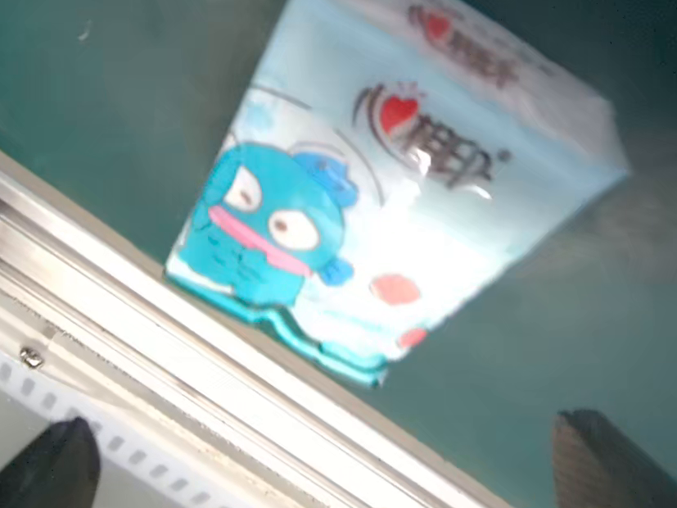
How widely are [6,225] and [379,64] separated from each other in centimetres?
14.1

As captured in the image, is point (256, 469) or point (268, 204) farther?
point (256, 469)

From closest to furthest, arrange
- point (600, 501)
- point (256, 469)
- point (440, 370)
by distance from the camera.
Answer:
point (600, 501), point (440, 370), point (256, 469)

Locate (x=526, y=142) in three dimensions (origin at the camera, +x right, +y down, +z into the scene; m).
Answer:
(0.025, -0.014, 0.073)

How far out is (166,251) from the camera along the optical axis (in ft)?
0.496

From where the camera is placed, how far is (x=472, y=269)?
0.296 feet

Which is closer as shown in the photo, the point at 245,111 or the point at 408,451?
the point at 245,111

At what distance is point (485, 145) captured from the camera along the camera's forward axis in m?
0.075

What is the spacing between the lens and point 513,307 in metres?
0.132

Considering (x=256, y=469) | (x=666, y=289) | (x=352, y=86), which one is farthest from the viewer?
(x=256, y=469)

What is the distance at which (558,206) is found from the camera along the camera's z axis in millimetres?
79

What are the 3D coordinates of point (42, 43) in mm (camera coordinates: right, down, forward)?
(-68, -45, 118)

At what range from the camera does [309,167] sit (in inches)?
3.34

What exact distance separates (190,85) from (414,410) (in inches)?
4.17

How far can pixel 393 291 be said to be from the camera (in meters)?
0.097

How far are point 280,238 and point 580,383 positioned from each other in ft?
0.289

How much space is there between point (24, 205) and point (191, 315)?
2.23 inches

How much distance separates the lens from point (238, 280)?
0.106 metres

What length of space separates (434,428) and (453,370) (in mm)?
26

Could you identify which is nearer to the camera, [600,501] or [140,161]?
[600,501]

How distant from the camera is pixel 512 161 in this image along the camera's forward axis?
75 mm

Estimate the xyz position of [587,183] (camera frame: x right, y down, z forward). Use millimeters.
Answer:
(33, -9, 75)

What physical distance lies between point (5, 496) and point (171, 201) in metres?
0.075
